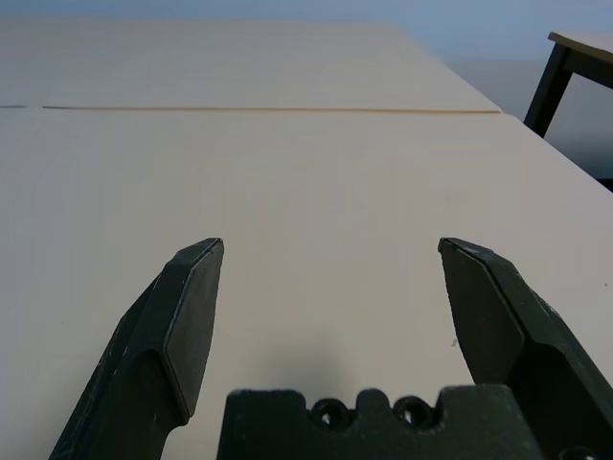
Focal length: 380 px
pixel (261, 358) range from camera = 0.171 meters
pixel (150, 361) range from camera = 0.079 meters
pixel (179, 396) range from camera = 0.084 meters
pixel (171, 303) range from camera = 0.088 meters
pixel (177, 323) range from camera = 0.085 meters
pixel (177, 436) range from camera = 0.144 meters
